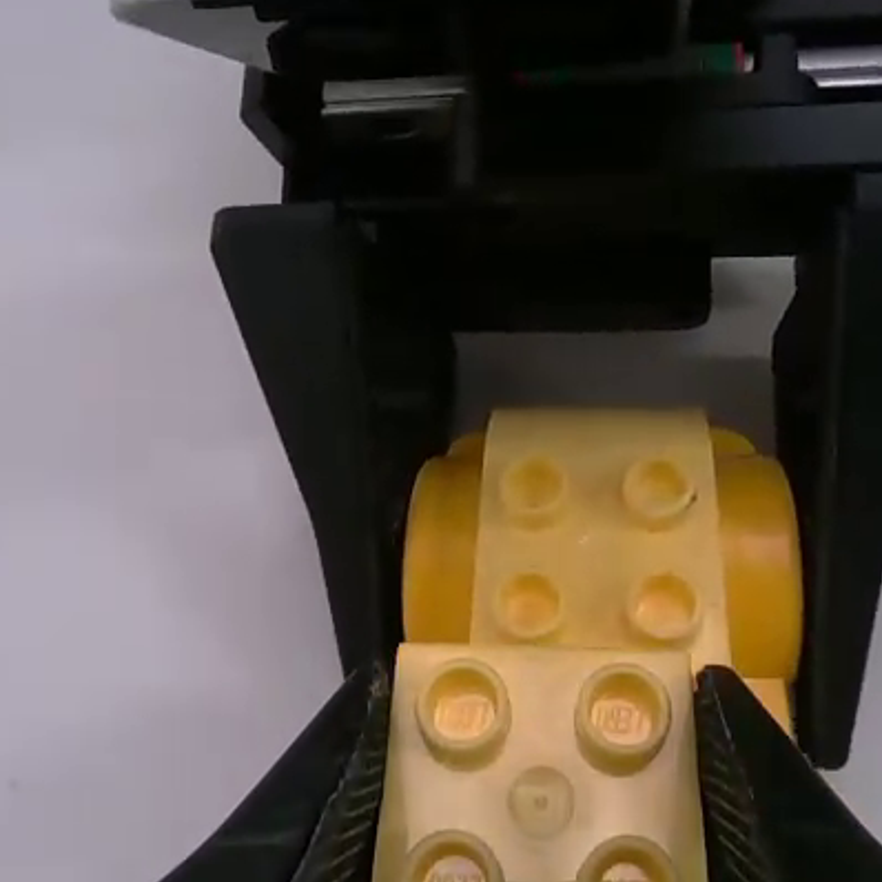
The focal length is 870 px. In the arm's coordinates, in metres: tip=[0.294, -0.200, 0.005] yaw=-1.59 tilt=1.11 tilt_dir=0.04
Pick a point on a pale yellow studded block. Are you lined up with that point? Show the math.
Pale yellow studded block: at (544, 801)
Going straight down, the gripper lands at: (528, 721)
Error right in the image ≈ 0.002 m
Error up in the image ≈ -0.009 m
Image right, in the arm's axes = (cos(yaw), sin(yaw)) = (cos(-1.59), sin(-1.59)) = (-0.019, -1.000)
Image up, in the arm's axes = (-sin(yaw), cos(yaw)) = (1.000, -0.019)
Move = error right × image right + error up × image up = 0.002 × (-0.019, -1.000) + (-0.009) × (1.000, -0.019) = (-0.009, -0.002) m
Goal = tip + move = (0.294, -0.200) + (-0.009, -0.002) = (0.285, -0.202) m
Distance to move = √((-0.009)² + (-0.002)²) = 0.009 m
Lined up (within 0.02 m)? 0.009 < 0.02, so yes
